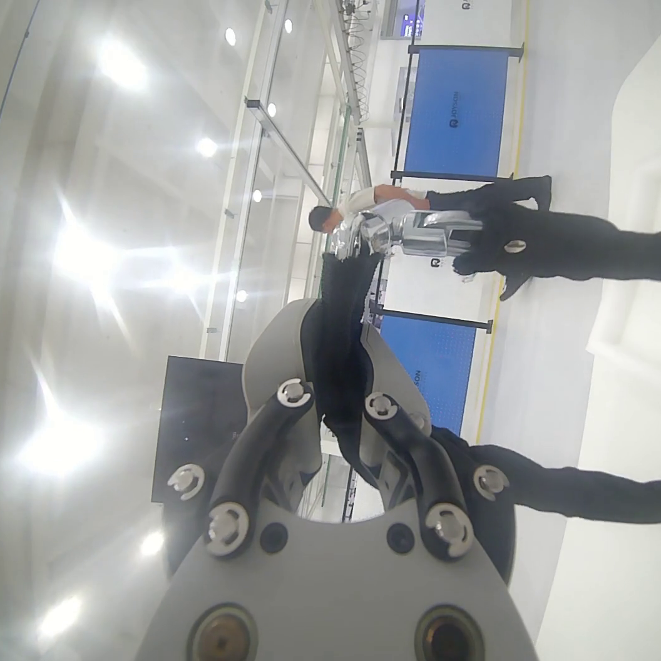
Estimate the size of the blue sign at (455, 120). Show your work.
Actual size: about 131.9 cm
Endpoints: (450, 174), (464, 47)
Apparent size = sqrt((464 - 450)^2 + (174 - 47)^2) = 128 px
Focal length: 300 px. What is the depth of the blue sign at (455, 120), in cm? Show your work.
Depth = focal length * actual size / apparent size = 300 * 131.9 / 128 = 309.1 cm
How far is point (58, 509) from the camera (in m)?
3.127
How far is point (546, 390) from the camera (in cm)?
183.7
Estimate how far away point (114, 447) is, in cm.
366.3
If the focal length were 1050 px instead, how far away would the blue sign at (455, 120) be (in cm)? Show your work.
Depth = focal length * actual size / apparent size = 1050 * 131.9 / 128 = 1082.0 cm
